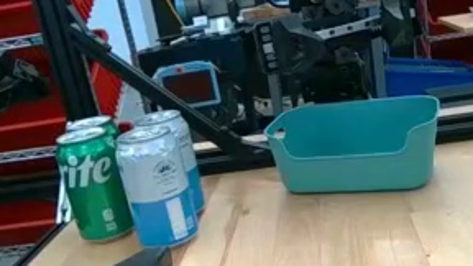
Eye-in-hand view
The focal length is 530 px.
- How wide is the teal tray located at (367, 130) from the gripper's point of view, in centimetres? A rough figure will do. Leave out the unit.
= 19
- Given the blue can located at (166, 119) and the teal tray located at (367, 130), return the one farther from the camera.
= teal tray
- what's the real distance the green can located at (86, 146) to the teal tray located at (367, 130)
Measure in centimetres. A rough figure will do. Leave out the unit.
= 35
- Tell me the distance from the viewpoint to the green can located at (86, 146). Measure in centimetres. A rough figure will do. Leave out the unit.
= 56
